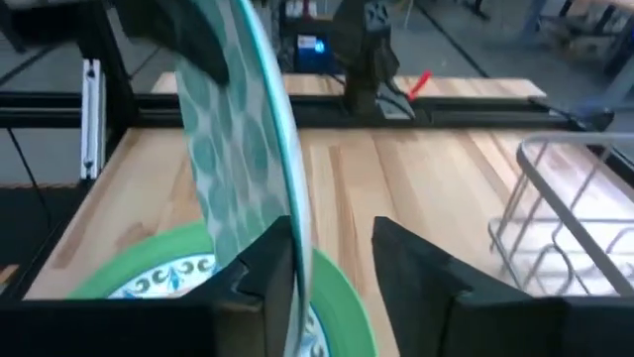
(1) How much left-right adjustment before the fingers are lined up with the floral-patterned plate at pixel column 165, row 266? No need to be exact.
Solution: 146 mm to the left.
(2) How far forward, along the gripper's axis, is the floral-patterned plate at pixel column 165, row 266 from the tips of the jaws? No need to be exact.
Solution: 149 mm.
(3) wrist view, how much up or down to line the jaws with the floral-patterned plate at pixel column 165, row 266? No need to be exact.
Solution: 123 mm down.
